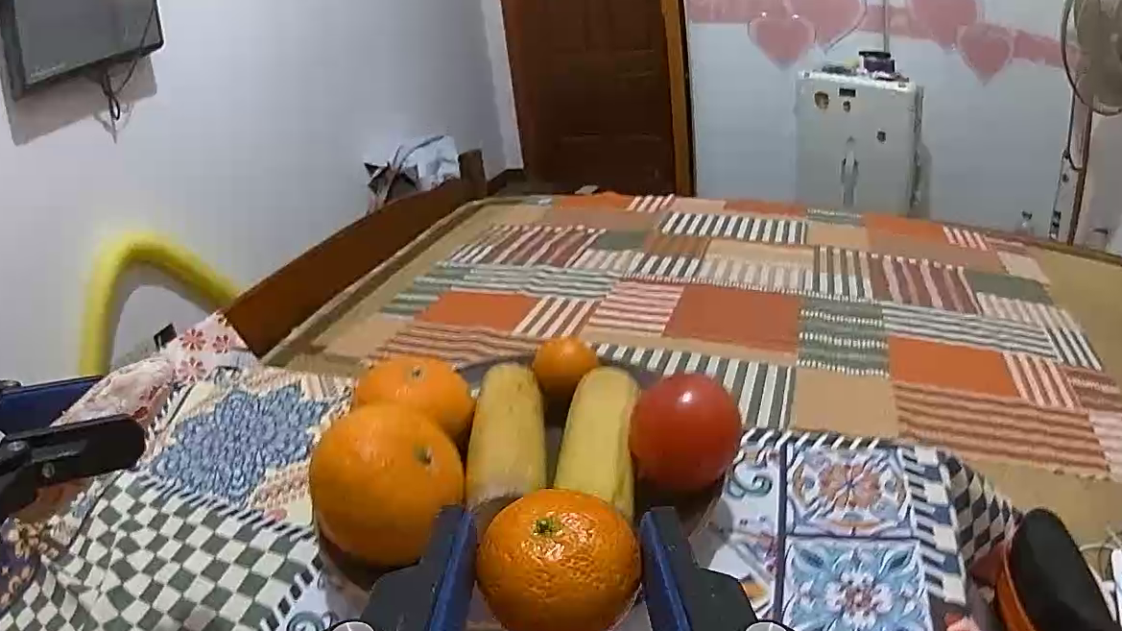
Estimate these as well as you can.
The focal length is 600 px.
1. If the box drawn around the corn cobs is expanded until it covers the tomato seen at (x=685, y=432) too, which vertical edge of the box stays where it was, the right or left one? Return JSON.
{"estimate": "left"}
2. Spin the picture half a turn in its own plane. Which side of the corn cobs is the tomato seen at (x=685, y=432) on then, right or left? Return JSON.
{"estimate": "left"}
